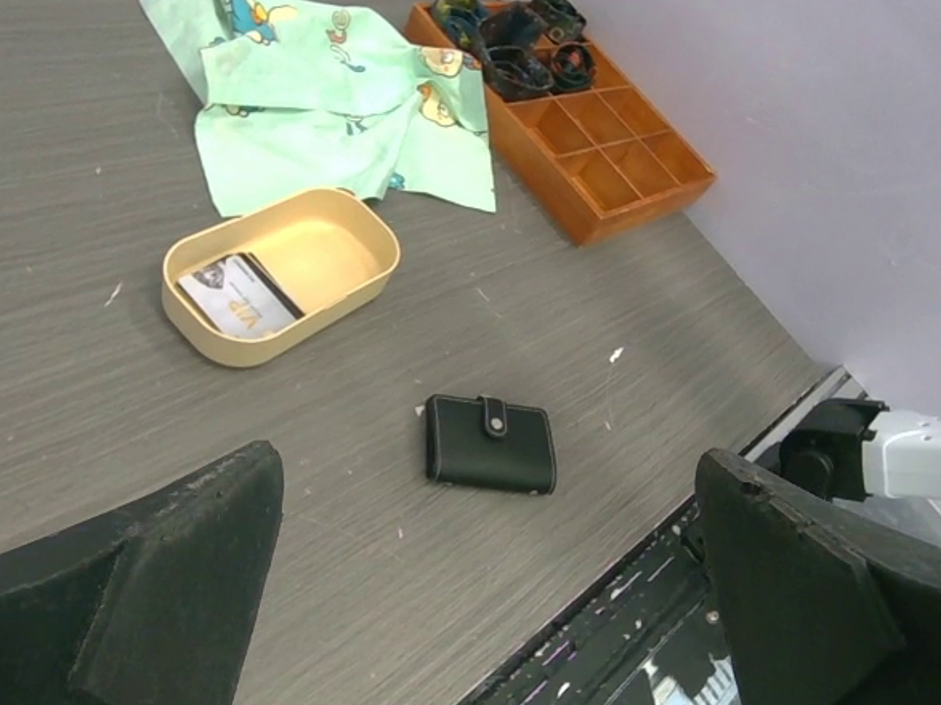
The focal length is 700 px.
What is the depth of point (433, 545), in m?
0.506
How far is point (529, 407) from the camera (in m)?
0.583
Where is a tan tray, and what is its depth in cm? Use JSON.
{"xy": [321, 242], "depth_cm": 60.1}
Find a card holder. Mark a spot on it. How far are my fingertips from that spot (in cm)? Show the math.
Where the fingertips would meet: pixel (486, 454), depth ≈ 14.9 cm
Card holder: pixel (491, 447), depth ≈ 54.5 cm
Ahead = object depth - fingertip depth = 54.5 - 14.9 = 39.6 cm
Right of the fingertips ≈ -0.3 cm
Down from the fingertips ≈ 4.2 cm
Straight-line distance = sqrt(ahead^2 + right^2 + down^2) = sqrt(39.6^2 + (-0.3)^2 + 4.2^2) = 39.8 cm
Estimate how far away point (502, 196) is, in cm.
75.3
